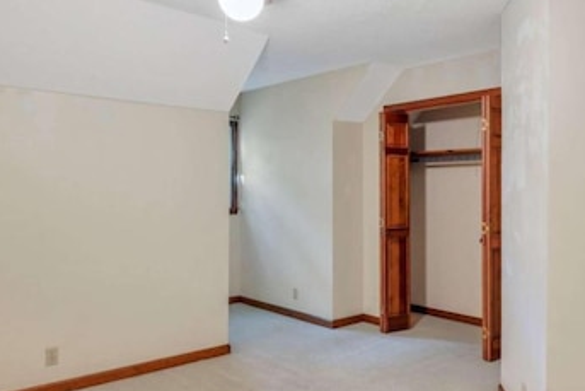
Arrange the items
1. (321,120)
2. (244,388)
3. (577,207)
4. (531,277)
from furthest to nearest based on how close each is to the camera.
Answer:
(321,120) > (244,388) > (531,277) > (577,207)

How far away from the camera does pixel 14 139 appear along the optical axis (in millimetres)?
3496

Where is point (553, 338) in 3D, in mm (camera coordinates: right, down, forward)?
(1170, 640, 2211)

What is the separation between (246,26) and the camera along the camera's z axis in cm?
365

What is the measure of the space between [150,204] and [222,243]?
695mm

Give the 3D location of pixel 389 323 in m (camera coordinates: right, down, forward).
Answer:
(0.94, 1.22, 4.88)

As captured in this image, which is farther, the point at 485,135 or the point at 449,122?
the point at 449,122

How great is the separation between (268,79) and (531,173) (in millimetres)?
3489

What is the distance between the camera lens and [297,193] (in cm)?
549

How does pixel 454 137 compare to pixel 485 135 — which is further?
pixel 454 137

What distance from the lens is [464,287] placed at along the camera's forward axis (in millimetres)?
5175

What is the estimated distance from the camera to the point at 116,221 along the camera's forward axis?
3.91 metres

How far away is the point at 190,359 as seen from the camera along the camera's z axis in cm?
418

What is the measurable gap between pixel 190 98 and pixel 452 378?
2883 millimetres

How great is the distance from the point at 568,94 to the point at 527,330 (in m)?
1.21

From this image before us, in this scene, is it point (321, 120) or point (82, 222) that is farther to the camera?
point (321, 120)

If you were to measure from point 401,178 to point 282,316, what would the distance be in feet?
6.48

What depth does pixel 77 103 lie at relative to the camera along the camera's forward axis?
147 inches

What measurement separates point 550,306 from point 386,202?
9.08ft

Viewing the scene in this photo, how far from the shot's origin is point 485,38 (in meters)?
3.83

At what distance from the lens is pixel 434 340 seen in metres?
4.55

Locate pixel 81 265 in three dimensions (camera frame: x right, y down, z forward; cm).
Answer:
(-146, 49, 376)

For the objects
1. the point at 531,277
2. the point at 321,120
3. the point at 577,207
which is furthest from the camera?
the point at 321,120
